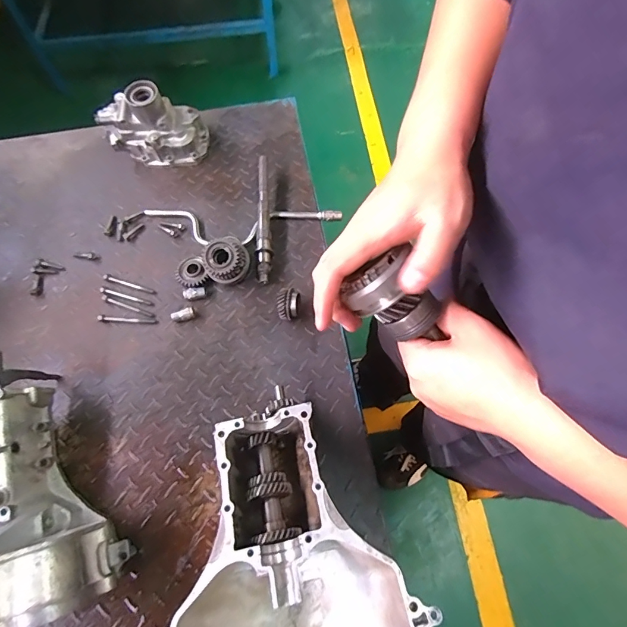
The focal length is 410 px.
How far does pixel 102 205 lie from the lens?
872 millimetres

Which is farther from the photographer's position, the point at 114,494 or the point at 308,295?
the point at 308,295

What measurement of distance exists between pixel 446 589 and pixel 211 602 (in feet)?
3.01

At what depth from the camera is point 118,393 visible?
70.1 centimetres

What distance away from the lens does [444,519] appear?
1197mm

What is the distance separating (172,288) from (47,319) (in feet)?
0.76

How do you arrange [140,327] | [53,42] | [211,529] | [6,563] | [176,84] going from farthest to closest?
[176,84]
[53,42]
[140,327]
[211,529]
[6,563]

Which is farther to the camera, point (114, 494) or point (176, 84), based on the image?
point (176, 84)

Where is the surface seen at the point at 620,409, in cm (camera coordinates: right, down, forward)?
(16.2, 5.1, 21.5)

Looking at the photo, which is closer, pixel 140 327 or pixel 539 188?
pixel 539 188

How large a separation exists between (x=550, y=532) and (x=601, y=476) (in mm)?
1216

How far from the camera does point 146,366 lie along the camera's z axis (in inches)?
28.31

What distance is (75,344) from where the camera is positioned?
2.443 feet

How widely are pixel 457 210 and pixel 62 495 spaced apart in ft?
2.14

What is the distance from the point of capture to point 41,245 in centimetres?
83.6

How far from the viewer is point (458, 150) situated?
0.30 metres

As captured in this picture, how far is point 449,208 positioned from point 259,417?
439 millimetres

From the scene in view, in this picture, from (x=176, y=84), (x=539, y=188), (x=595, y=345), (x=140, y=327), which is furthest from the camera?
(x=176, y=84)

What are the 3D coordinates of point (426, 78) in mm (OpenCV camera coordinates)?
(97, -202, 356)

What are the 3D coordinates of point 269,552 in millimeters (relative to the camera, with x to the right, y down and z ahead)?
(-54, 290, 498)

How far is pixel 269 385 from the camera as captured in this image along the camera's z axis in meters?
0.70

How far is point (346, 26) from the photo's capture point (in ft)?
7.10

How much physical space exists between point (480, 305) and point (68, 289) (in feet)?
2.45
